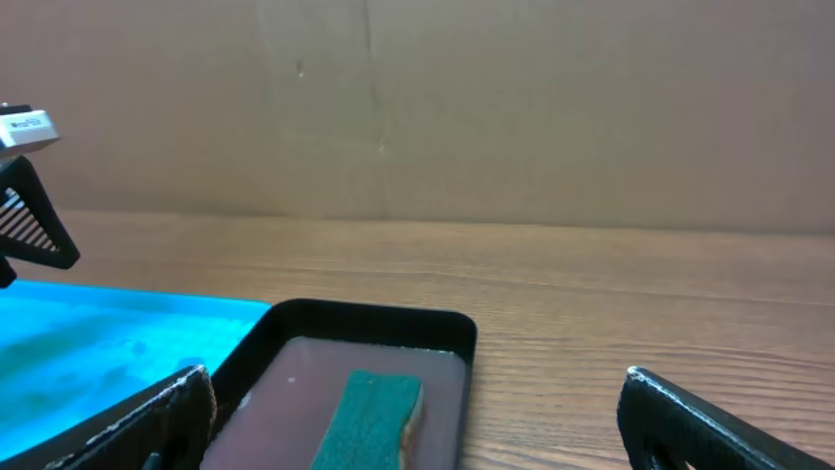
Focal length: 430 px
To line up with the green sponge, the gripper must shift left.
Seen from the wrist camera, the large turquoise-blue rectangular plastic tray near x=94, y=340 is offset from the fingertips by 31.3 centimetres to the left.
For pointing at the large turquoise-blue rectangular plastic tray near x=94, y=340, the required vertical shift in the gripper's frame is down.
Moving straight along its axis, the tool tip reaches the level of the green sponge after 13.3 centimetres.
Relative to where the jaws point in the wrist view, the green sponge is 15.2 centimetres down.
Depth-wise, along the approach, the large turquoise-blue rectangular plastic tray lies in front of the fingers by 25.4 centimetres.
